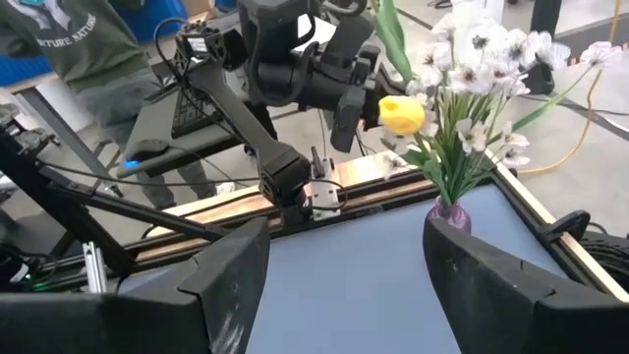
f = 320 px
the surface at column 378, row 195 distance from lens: 61.8 centimeters.
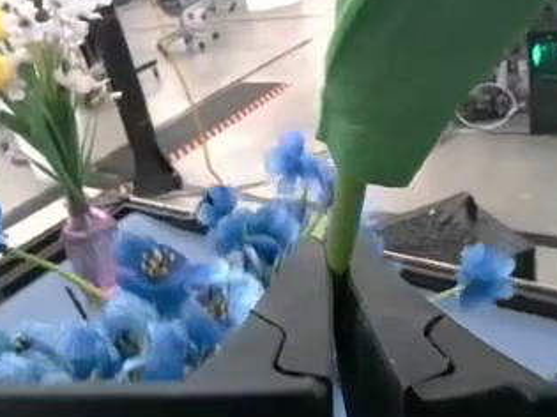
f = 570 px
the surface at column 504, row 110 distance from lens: 282.3 centimeters.
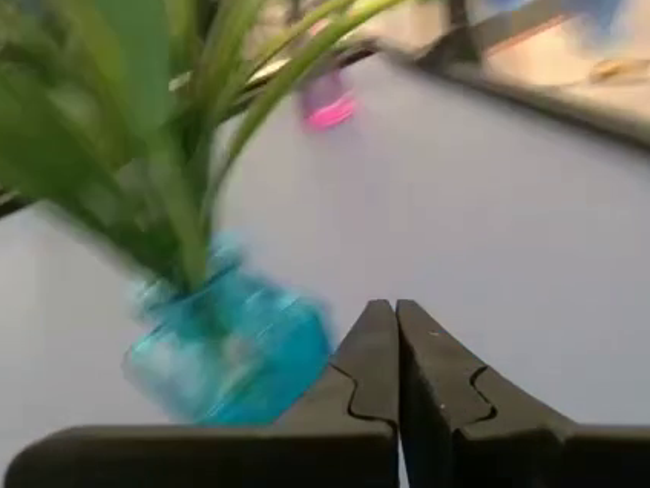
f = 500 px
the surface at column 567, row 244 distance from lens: 32.4 centimeters.
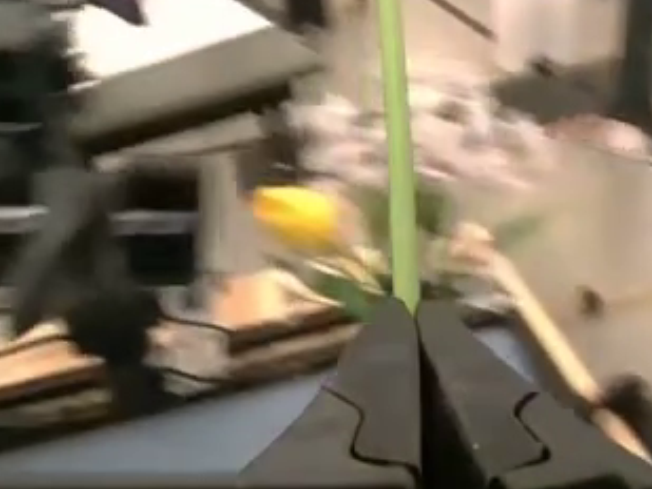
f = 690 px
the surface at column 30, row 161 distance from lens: 29.4 centimeters.
